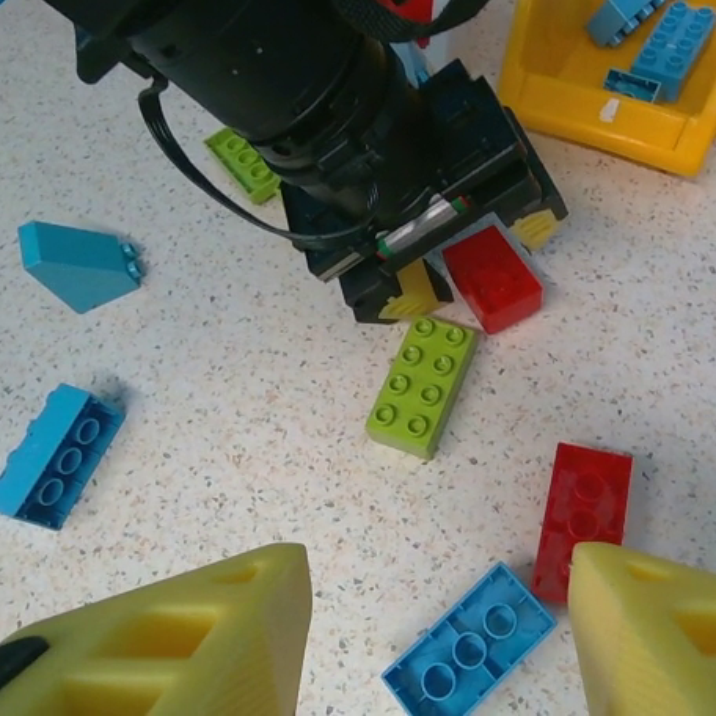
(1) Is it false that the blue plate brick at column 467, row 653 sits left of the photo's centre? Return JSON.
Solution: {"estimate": "yes"}
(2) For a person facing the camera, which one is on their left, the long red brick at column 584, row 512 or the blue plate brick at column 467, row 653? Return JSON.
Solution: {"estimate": "the long red brick"}
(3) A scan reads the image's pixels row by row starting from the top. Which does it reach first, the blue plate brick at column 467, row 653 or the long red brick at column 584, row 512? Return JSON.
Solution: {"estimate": "the long red brick"}
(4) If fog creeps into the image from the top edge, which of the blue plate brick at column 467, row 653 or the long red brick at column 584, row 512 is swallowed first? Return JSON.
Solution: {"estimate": "the long red brick"}
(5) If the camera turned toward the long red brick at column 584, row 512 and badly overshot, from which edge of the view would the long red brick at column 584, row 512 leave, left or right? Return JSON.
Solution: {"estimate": "left"}
